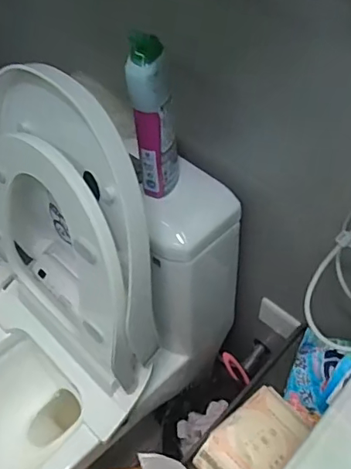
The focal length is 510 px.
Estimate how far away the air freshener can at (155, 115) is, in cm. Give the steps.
Opposite edges: (139, 31), (164, 197)
Real size ≈ 23.3 cm
Size in the image = √((164 − 139)² + (197 − 31)²) = 168 px
Distance from the camera = focal length × real size ÷ size in the image = 510 × 23.3 ÷ 168 = 70.7 cm
